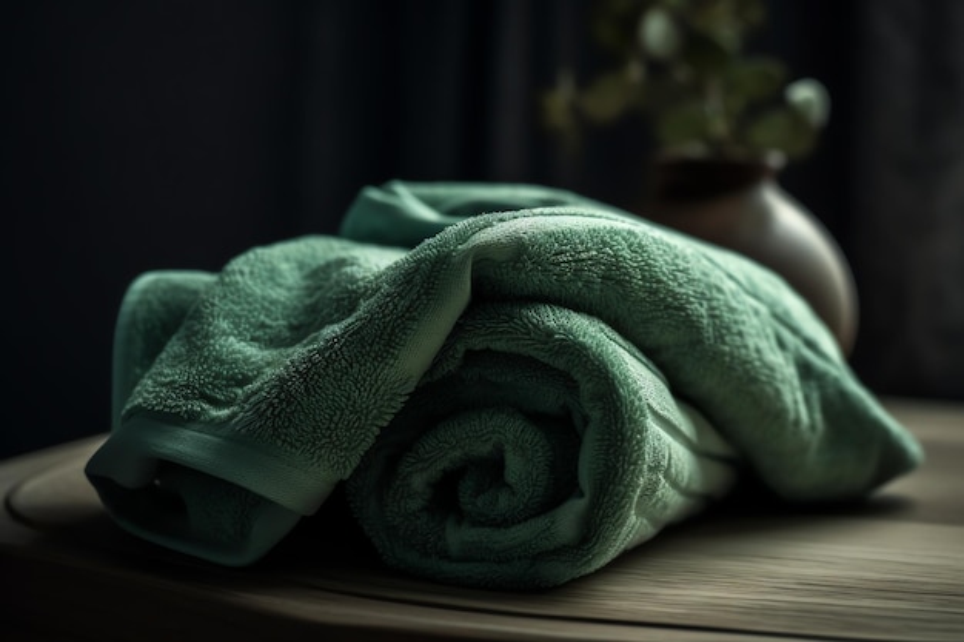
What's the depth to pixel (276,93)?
1.39 metres.
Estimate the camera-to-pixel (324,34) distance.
1.45 metres.
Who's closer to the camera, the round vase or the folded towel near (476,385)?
The folded towel.
